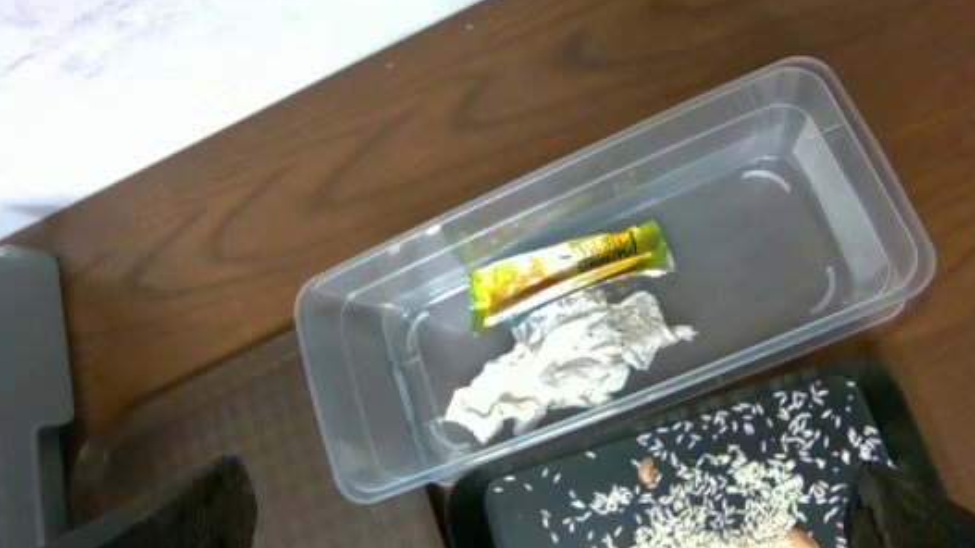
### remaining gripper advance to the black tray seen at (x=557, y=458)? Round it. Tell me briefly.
Around 24 centimetres to go.

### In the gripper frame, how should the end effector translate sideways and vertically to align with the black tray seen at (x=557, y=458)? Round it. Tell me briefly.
Move 1 centimetre to the right and 19 centimetres down.

